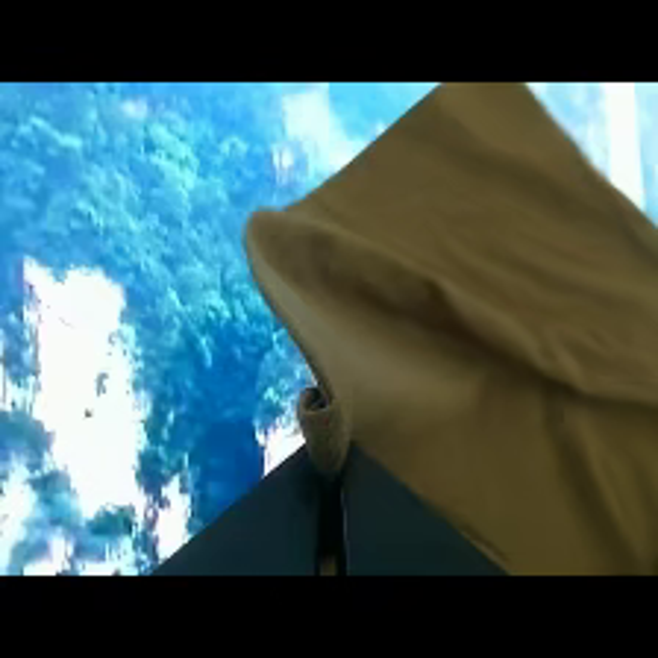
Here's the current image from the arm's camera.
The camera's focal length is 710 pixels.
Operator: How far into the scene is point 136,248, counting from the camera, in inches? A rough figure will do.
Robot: 15
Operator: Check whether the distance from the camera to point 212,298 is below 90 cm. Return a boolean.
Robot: true
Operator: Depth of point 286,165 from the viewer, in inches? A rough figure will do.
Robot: 17
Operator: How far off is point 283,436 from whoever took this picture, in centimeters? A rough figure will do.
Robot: 38
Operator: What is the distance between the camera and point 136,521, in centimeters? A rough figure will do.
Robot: 35
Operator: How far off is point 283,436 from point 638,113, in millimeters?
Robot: 361
